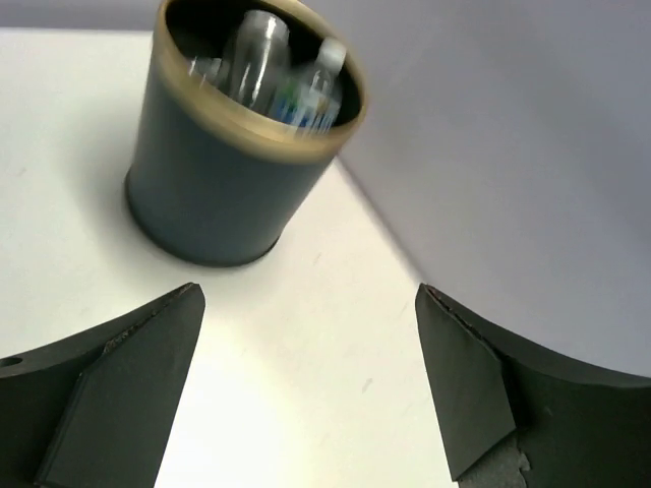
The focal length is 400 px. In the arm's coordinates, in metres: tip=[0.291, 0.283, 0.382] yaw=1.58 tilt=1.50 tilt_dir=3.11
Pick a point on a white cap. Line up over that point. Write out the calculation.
White cap: pixel (333, 51)
Going straight down, the gripper lands at: (165, 437)
Gap right in the picture ≈ 0.060 m
Gap up in the picture ≈ 0.365 m
Picture right, in the arm's axes = (cos(yaw), sin(yaw)) = (cos(1.58), sin(1.58)) = (-0.009, 1.000)
Picture up, in the arm's axes = (-sin(yaw), cos(yaw)) = (-1.000, -0.009)
Move = gap right · picture right + gap up · picture up = 0.060 · (-0.009, 1.000) + 0.365 · (-1.000, -0.009) = (-0.366, 0.057) m
New position = tip + move = (0.291, 0.283) + (-0.366, 0.057) = (-0.075, 0.340) m
Distance to move = √((-0.366)² + 0.057²) = 0.370 m
Lined up to begin with (within 0.02 m)? 0.370 ≥ 0.02, so no
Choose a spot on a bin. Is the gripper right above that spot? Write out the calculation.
Bin: pixel (220, 177)
Going straight down, the gripper lands at: (165, 437)
Gap right in the picture ≈ -0.019 m (measured parallel to the ground, though from here the point appears right of the landing spot)
Gap up in the picture ≈ 0.224 m
Picture right, in the arm's axes = (cos(yaw), sin(yaw)) = (cos(1.58), sin(1.58)) = (-0.009, 1.000)
Picture up, in the arm's axes = (-sin(yaw), cos(yaw)) = (-1.000, -0.009)
Move = gap right · picture right + gap up · picture up = -0.019 · (-0.009, 1.000) + 0.224 · (-1.000, -0.009) = (-0.224, -0.021) m
New position = tip + move = (0.291, 0.283) + (-0.224, -0.021) = (0.067, 0.262) m
Distance to move = √((-0.224)² + (-0.021)²) = 0.225 m
Lined up (within 0.02 m)? 0.225 ≥ 0.02, so no
